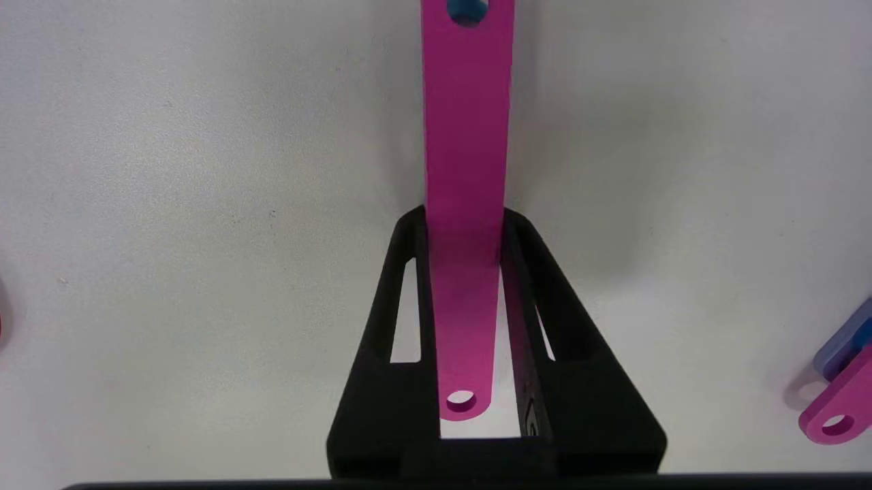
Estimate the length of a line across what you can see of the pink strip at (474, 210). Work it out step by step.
Physical size ≈ 1.9 cm
Edge pixels: (426, 210), (503, 210)
Size in pixels = 503 - 426 = 77 px
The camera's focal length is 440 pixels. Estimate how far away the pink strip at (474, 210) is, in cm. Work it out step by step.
Depth = focal length · physical size / size in pixels = 440 · 1.9 / 77 = 10.9 cm
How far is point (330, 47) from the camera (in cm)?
10.5
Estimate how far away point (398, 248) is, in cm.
10.7
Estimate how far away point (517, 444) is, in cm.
6.1
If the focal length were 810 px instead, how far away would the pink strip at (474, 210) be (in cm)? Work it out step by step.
Depth = focal length · physical size / size in pixels = 810 · 1.9 / 77 = 20.0 cm
